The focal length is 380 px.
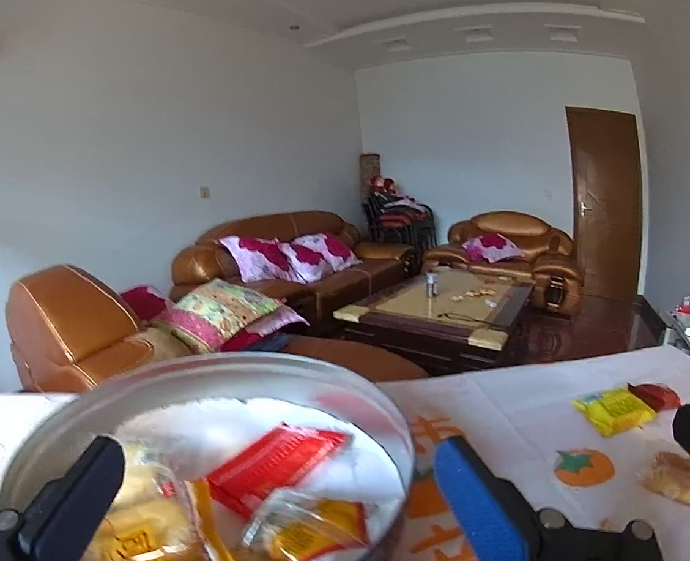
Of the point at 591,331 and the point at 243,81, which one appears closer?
the point at 591,331

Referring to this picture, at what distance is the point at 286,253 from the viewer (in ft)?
8.691

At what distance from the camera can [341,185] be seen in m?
4.208

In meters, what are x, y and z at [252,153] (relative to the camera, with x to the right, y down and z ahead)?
(-0.766, -1.137, 3.109)

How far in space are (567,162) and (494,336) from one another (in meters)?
3.192

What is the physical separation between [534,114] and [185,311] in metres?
4.075

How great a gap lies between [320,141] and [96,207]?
100.65 inches

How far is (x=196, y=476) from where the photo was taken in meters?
0.228

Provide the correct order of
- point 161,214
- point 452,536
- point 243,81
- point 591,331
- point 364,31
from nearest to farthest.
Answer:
1. point 452,536
2. point 161,214
3. point 591,331
4. point 243,81
5. point 364,31

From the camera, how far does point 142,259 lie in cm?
228.1

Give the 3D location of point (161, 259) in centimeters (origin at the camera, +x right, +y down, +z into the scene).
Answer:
(-127.9, -17.6, 241.5)

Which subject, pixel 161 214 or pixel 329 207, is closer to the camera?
pixel 161 214

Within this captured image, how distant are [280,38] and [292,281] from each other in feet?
8.912

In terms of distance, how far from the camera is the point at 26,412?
30.2 centimetres

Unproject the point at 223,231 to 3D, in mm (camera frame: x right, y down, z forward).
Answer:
(-885, -375, 2665)

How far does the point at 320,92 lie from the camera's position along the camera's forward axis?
12.799 feet

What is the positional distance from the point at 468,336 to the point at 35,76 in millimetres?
2789

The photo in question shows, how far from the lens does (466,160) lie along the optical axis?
13.213 ft

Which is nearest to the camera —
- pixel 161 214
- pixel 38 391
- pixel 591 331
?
pixel 38 391

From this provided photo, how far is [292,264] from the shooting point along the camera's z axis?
2.588 m

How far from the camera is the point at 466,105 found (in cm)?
388.0

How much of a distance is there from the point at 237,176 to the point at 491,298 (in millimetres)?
2192

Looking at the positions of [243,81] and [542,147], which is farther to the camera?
[542,147]
